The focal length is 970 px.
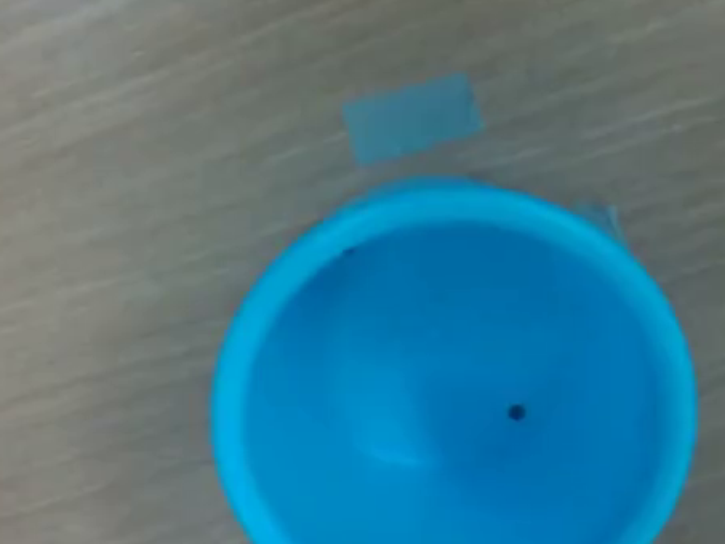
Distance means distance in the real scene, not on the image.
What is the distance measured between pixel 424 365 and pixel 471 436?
24 mm

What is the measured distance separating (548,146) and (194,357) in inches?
4.46

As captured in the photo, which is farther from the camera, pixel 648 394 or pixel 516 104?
pixel 516 104

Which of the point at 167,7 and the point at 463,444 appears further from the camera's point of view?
the point at 463,444

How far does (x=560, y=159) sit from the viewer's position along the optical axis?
0.260 meters

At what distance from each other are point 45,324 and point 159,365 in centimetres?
3.3

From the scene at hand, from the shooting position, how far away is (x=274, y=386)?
22.9cm

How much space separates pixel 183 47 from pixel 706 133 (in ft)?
0.452

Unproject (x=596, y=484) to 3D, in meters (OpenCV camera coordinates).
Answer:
(0.054, 0.049, 0.226)

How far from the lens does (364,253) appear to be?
261 millimetres

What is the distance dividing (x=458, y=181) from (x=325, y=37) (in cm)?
5.0

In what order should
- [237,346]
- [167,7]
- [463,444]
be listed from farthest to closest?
[463,444] → [167,7] → [237,346]

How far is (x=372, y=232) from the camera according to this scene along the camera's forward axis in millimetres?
188

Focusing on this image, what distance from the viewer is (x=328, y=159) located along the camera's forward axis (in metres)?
0.261

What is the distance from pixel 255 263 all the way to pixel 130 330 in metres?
0.040

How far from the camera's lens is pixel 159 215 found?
0.265 m

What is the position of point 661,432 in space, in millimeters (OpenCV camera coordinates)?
(61, 33, 201)

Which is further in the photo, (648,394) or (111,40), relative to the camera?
(111,40)

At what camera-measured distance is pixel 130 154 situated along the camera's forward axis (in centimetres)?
26.1

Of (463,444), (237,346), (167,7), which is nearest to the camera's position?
(237,346)

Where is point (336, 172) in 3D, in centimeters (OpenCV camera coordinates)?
(-0.7, -2.7, 26.2)

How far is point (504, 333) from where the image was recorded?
0.266 m

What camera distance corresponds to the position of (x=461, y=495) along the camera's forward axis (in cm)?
26.1
